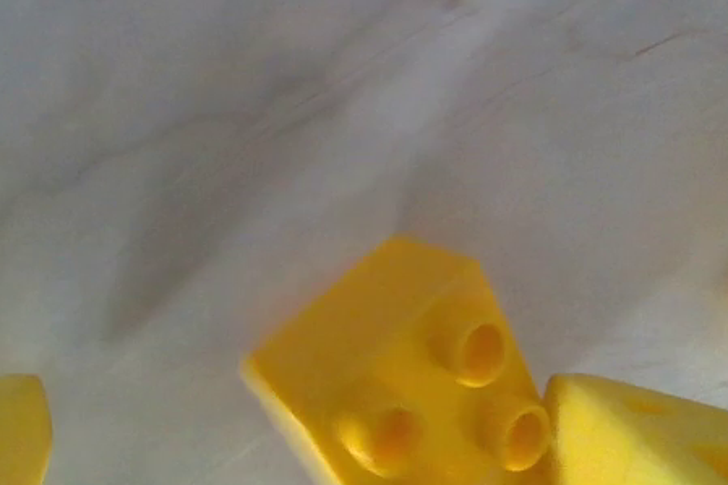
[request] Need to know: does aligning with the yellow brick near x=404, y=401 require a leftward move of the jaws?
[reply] no
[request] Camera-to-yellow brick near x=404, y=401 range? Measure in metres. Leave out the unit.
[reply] 0.08
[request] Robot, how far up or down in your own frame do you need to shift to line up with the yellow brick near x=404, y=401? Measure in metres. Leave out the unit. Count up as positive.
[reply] 0.01
